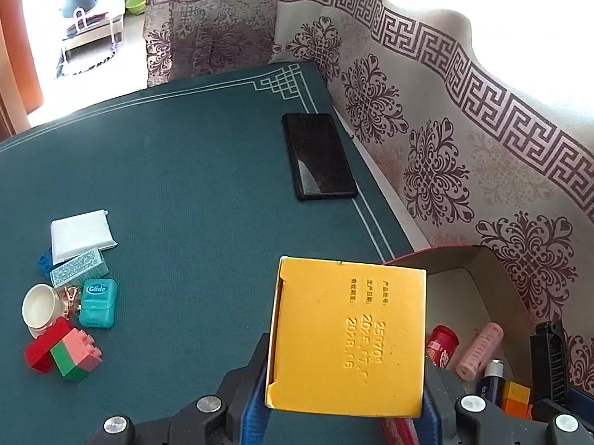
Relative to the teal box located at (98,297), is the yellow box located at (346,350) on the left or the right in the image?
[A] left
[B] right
[B] right
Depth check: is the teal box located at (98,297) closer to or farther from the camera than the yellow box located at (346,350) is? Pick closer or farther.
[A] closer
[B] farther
[B] farther
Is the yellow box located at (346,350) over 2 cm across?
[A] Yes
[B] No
[A] Yes
